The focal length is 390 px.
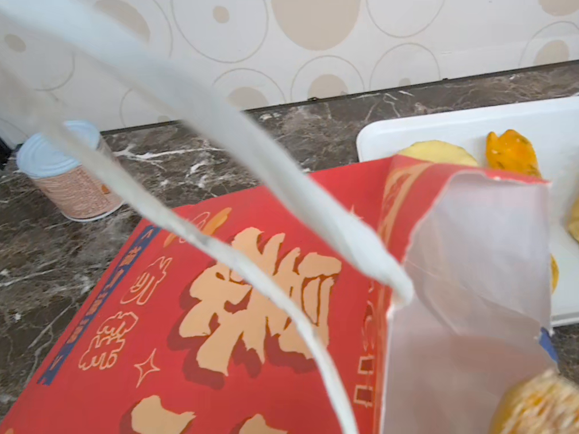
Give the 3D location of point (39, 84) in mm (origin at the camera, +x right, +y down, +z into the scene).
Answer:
(-286, -143, 551)

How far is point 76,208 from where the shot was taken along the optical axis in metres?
0.451

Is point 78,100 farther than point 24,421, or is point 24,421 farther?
point 78,100

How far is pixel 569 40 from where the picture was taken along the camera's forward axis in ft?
1.676

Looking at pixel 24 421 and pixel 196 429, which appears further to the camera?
pixel 24 421

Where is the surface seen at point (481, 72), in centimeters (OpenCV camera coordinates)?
(28.3, -19.9, 54.1)

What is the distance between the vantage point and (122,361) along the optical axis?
0.186 meters

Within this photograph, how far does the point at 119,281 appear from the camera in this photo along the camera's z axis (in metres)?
0.234

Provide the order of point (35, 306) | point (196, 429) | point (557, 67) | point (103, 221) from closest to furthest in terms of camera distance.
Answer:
point (196, 429) < point (35, 306) < point (103, 221) < point (557, 67)

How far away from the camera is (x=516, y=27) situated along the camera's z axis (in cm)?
50.1

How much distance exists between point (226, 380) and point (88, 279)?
0.312 m

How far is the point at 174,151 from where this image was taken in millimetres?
512

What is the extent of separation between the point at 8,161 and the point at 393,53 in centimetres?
52.3

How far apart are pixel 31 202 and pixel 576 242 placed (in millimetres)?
577

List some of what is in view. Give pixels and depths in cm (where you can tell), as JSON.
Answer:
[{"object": "white cord handle", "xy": [182, 92]}, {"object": "red paper bag", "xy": [182, 391], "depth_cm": 15.6}]

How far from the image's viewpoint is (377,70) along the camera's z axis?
54.1cm

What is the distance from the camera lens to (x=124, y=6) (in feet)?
1.617

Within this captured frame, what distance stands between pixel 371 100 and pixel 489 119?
0.152m
